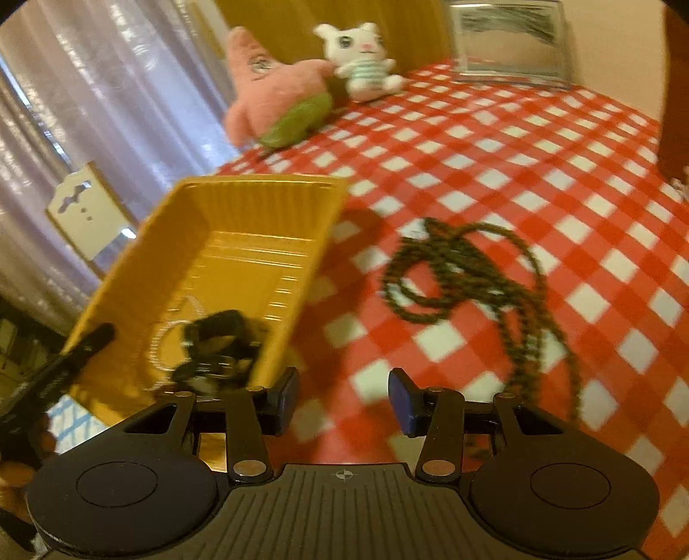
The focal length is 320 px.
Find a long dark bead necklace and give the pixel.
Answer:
(470, 276)

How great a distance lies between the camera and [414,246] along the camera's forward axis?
26.8 cm

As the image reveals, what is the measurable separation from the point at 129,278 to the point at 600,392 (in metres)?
0.410

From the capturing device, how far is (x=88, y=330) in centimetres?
22.8

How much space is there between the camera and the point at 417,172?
1.143ft

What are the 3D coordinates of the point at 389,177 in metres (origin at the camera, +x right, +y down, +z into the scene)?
(0.054, -0.142, 0.361)

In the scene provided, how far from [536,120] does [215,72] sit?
49.55 inches

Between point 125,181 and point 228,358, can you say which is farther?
point 125,181

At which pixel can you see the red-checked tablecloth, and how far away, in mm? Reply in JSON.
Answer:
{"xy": [517, 142], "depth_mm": 325}

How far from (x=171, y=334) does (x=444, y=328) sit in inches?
10.02

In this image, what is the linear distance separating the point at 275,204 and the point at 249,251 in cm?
5.9

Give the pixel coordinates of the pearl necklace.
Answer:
(162,345)

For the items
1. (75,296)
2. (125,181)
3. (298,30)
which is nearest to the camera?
(298,30)

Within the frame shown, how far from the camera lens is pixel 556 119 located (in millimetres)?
332

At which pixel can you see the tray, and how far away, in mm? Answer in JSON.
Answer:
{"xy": [241, 216], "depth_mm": 339}

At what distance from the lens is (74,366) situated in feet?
0.604

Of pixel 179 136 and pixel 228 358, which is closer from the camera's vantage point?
pixel 228 358

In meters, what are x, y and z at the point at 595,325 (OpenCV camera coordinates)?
(0.180, 0.020, 0.179)

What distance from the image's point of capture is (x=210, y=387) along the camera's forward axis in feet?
0.744

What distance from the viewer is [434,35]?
1.768 ft

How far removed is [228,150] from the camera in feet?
4.280
